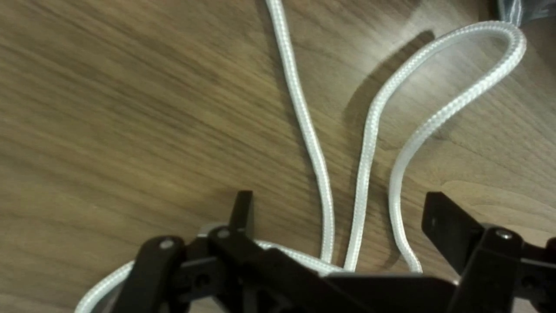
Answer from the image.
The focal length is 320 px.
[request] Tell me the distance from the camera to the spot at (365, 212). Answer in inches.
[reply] 7.3 inches
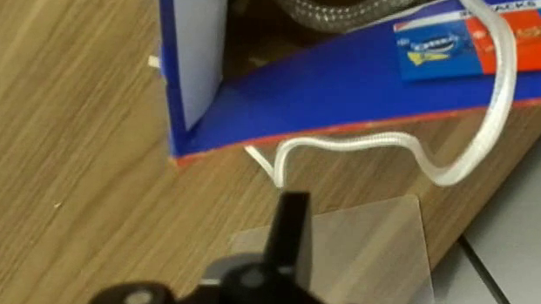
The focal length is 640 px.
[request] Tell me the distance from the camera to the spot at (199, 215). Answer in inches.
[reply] 17.5 inches
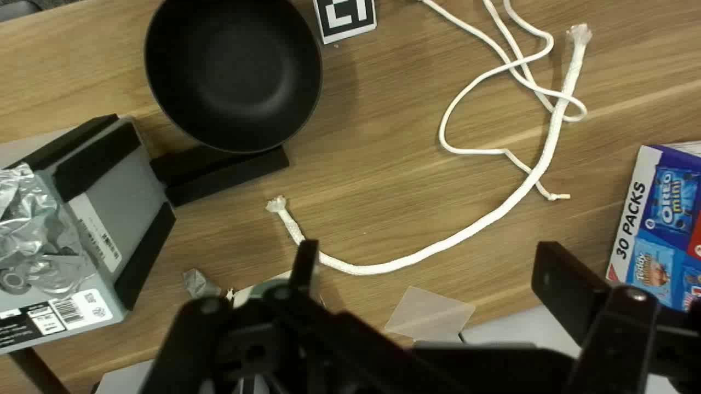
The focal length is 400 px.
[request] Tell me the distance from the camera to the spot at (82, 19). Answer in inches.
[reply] 16.9 inches
